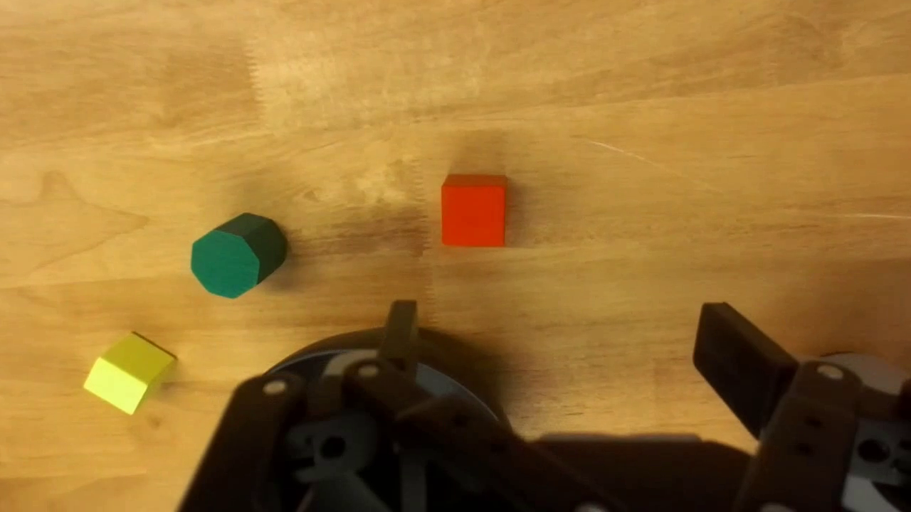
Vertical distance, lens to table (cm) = 28.6
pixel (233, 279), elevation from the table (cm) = 3.8
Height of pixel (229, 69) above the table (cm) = 0.0
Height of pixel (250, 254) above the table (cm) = 3.7
